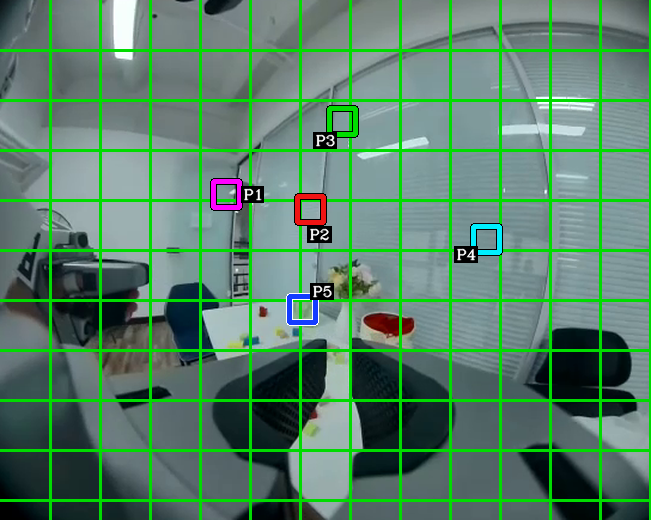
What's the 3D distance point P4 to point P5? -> Around 33.9 inches, point to point.
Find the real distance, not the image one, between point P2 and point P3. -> I get 23.7 inches.
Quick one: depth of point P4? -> Its depth is about 18.9 inches.
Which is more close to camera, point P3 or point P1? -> The closer one is point P3.
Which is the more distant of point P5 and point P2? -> Point P2 is deeper.
